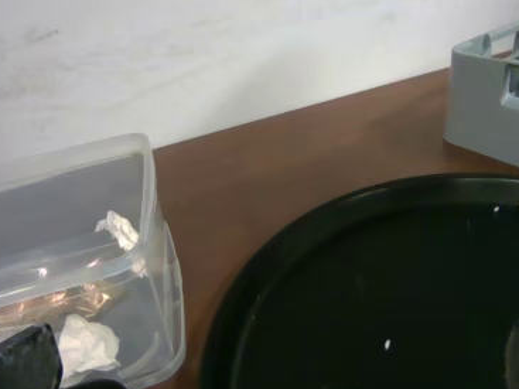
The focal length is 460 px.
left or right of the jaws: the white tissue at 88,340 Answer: Left.
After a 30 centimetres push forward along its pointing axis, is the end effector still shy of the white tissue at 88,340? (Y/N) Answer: N.
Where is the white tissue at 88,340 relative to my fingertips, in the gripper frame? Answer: Left: 12.4 centimetres, then down: 14.3 centimetres, then forward: 14.6 centimetres.
